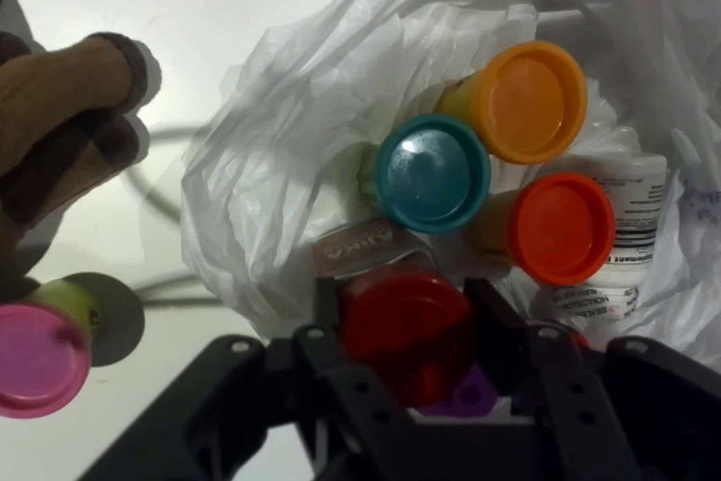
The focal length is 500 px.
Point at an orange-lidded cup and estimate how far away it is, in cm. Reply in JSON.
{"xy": [529, 102], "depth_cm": 21.5}
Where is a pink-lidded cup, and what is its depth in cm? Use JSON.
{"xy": [26, 360], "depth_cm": 20.9}
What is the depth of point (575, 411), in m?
0.090
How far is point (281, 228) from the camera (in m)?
0.219
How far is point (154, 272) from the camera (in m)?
0.263
